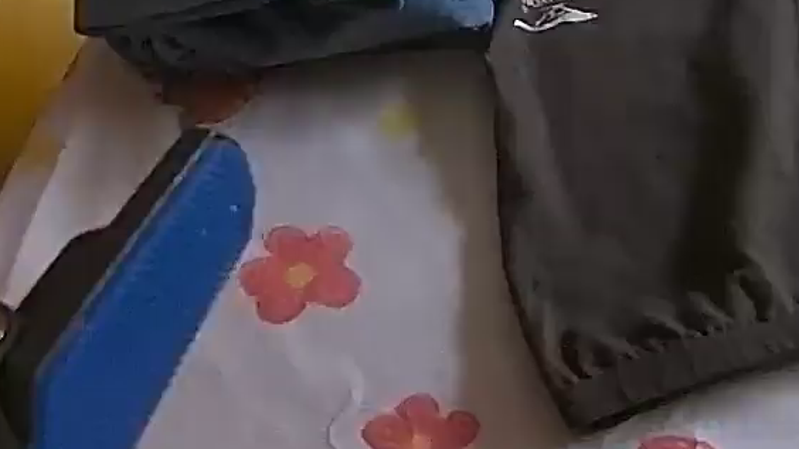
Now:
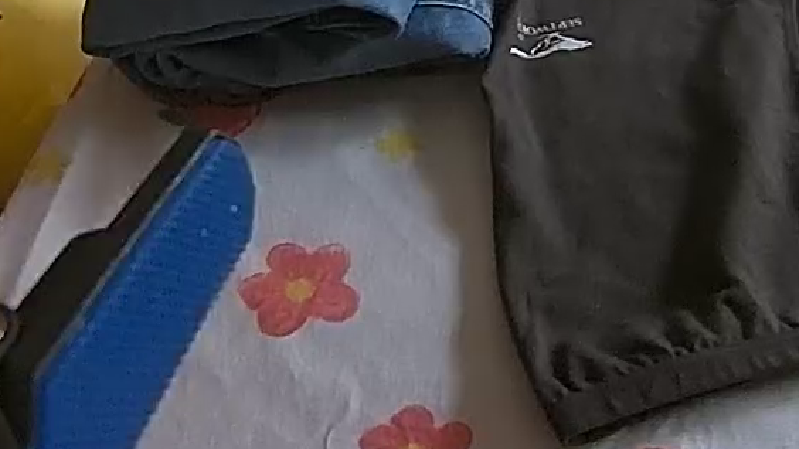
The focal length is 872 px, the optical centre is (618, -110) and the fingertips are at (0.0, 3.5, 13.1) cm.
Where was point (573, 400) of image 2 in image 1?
[582, 387]
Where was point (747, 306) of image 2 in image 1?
[761, 287]
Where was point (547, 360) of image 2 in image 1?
[555, 346]
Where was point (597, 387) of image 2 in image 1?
[607, 373]
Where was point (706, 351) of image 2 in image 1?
[719, 335]
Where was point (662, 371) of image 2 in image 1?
[674, 356]
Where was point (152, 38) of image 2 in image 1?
[147, 17]
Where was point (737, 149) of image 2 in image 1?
[748, 124]
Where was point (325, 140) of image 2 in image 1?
[324, 119]
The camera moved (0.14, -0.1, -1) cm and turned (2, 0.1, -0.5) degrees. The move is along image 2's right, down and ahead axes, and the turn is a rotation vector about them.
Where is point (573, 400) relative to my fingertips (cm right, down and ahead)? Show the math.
In image 1: (582, 387)
Lens distortion: too large to triangulate
Estimated depth: about 21.5 cm
Right of the camera: about -1.3 cm
Down from the camera: about 14.4 cm
Offset = (right, down, depth) - fingertips = (-1.3, 14.4, 21.5) - (0.0, 3.5, 13.1) = (-1.3, 10.9, 8.4) cm
Is that point where the fingertips would close? no
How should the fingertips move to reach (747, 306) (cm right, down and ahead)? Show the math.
In image 1: (761, 287)
Lens distortion: too large to triangulate
Estimated depth: about 24.4 cm
Right of the camera: about 4.0 cm
Down from the camera: about 12.8 cm
Offset = (right, down, depth) - fingertips = (4.0, 12.8, 24.4) - (0.0, 3.5, 13.1) = (4.0, 9.3, 11.3) cm
Is that point where the fingertips would close? no
